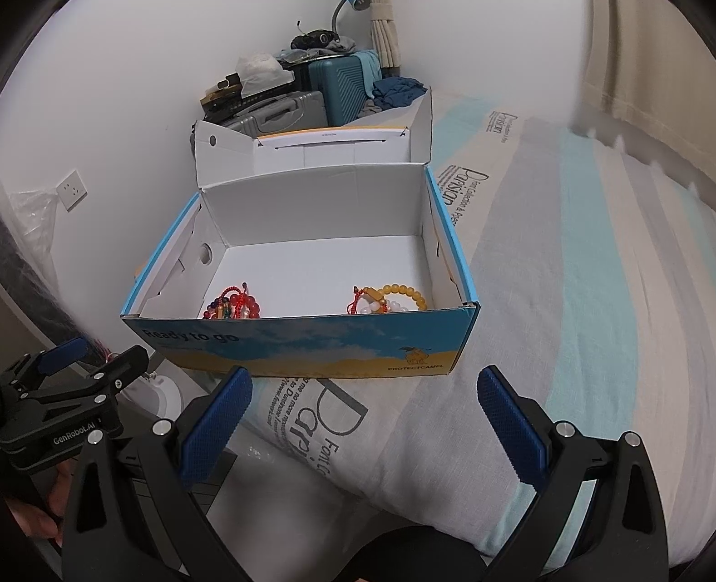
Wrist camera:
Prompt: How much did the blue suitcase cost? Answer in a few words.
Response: Can't tell from the photo.

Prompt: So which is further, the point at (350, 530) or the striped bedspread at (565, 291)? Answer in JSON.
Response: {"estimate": "point at (350, 530)"}

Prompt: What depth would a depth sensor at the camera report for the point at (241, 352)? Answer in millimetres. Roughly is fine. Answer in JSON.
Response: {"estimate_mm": 247}

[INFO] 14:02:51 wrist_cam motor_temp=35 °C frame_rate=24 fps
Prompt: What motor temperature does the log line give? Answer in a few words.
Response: 35 °C

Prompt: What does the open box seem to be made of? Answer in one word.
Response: Cardboard

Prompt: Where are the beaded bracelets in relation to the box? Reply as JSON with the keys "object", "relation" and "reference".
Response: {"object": "beaded bracelets", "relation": "in", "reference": "box"}

